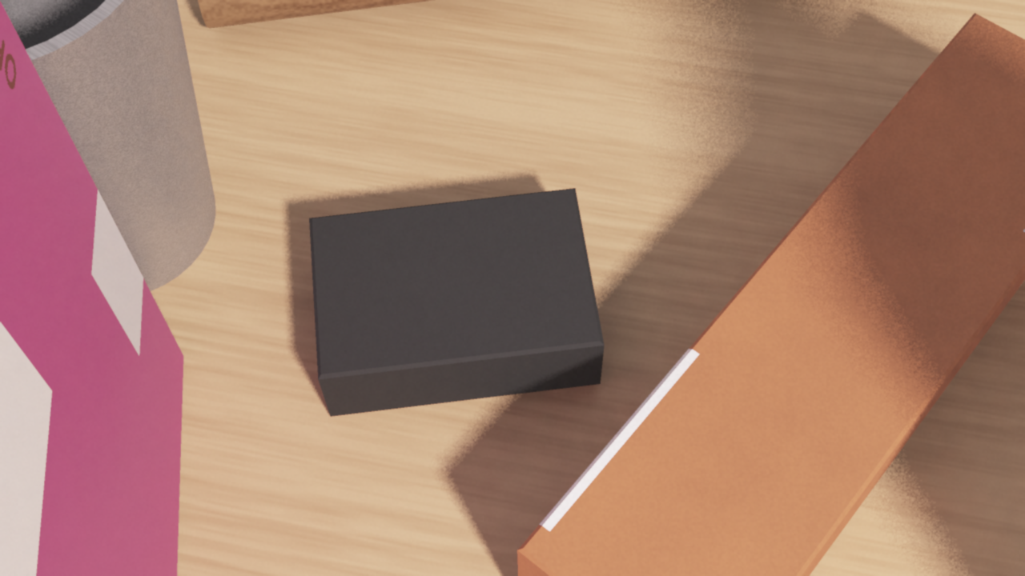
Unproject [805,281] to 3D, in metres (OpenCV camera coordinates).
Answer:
(0.062, -0.001, 0.274)

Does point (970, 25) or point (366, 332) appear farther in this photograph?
point (970, 25)

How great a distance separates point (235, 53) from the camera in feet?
1.172

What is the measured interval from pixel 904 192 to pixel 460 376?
10.7 centimetres

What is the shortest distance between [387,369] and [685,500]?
7.4 centimetres

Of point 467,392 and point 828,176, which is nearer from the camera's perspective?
point 467,392

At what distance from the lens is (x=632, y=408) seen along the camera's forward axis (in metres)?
0.301

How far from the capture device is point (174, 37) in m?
0.266

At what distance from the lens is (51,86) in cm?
23.9

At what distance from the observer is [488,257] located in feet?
0.977

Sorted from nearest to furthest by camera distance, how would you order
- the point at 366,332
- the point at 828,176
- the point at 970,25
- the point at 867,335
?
1. the point at 867,335
2. the point at 366,332
3. the point at 970,25
4. the point at 828,176

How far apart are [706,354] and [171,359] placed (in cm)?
12.2

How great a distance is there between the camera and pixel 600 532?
0.810 ft

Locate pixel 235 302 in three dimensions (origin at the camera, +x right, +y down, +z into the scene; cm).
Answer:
(-6.8, 0.3, 31.7)

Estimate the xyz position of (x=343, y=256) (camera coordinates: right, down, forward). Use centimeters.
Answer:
(-3.9, -0.7, 29.8)

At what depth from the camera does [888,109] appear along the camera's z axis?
344mm

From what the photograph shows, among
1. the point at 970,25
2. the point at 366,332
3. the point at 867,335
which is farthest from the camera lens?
the point at 970,25

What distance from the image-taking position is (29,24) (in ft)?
0.982

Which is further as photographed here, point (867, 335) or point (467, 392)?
point (467, 392)

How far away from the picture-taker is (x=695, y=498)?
9.85 inches

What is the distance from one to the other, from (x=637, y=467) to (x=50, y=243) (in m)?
0.117

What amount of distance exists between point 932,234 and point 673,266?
66 millimetres

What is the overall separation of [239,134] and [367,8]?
0.052m
